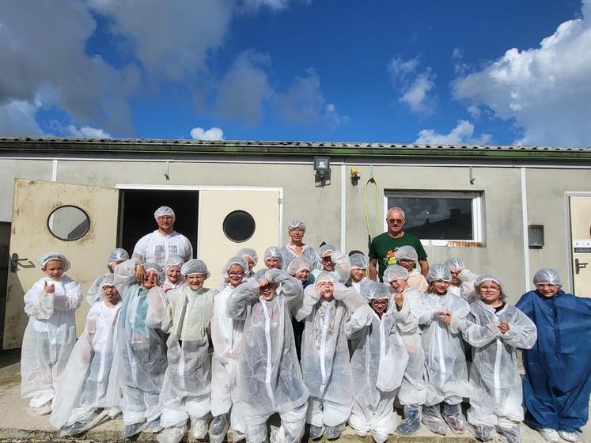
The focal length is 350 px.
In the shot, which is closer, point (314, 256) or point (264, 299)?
point (264, 299)

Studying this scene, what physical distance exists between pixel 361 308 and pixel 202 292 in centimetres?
133

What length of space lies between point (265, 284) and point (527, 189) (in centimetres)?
473

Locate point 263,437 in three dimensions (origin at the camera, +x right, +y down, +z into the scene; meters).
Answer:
(-0.24, 1.60, 2.61)

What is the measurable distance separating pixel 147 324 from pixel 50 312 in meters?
1.11

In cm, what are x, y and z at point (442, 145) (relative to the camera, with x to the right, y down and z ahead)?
(224, -115, 536)

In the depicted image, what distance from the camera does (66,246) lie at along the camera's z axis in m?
5.00

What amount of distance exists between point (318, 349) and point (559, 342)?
6.60ft

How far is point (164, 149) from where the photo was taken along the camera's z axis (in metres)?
5.32

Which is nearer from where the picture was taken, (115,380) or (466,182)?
(115,380)

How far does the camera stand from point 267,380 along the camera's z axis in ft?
8.57

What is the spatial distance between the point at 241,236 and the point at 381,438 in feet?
10.9

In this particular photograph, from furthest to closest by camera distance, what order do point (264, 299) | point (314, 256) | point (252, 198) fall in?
point (252, 198) → point (314, 256) → point (264, 299)

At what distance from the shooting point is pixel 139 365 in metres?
2.90

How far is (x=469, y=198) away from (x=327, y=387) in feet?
13.3

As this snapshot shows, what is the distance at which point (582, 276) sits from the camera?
17.0ft

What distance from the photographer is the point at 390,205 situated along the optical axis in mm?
5488

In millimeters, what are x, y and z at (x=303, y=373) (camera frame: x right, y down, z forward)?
(63, 1209, 2795)

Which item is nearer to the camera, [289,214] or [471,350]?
[471,350]

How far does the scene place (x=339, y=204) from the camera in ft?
17.4

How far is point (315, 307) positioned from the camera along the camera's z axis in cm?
288

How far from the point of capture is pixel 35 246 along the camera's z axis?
16.0 ft

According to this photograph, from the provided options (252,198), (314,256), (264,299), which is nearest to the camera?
(264,299)
